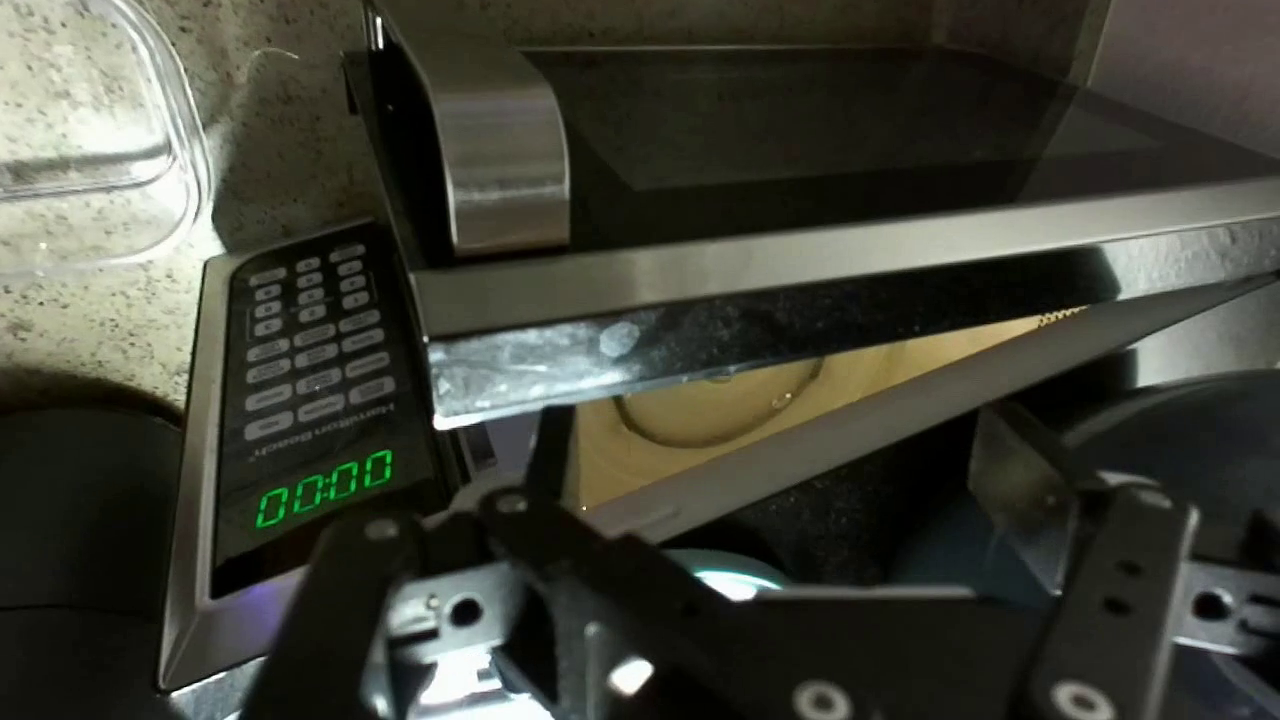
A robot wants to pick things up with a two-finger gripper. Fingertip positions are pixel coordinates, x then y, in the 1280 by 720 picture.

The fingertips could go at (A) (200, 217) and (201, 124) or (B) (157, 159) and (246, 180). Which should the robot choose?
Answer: B

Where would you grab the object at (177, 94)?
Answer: [[166, 160], [237, 178]]

